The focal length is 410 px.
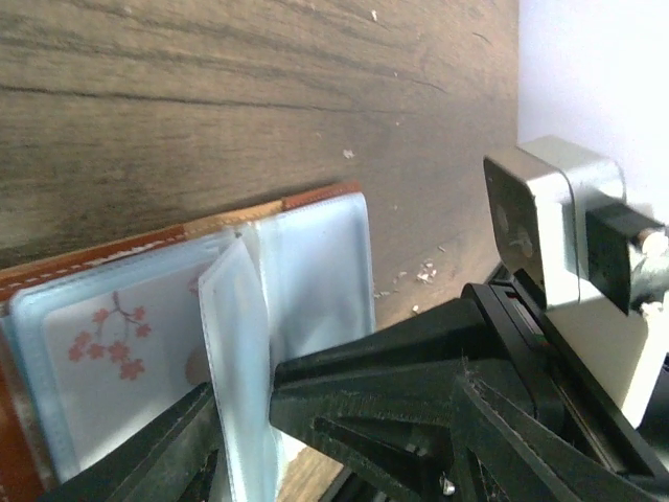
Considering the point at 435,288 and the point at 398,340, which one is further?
the point at 435,288

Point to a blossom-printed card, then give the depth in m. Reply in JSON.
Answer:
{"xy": [116, 339], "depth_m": 0.094}

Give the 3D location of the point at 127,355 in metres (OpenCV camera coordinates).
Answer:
(-0.050, 0.024, 0.096)

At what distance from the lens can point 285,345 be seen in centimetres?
15.6

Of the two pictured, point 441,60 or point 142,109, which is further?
point 441,60

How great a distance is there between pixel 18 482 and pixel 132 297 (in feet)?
0.14

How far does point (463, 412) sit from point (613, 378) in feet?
0.20

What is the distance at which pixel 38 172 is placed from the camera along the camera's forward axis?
0.291ft

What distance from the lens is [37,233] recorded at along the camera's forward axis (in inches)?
3.51

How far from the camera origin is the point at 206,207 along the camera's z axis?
5.04 inches

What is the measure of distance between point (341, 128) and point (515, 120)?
1.505 ft

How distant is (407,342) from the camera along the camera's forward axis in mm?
146

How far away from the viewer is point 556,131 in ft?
1.95

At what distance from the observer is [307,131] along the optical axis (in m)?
0.17

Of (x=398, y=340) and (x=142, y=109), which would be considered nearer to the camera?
(x=142, y=109)

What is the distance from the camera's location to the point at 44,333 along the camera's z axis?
82 millimetres

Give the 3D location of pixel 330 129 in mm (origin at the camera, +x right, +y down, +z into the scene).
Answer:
(-4, -56, 184)
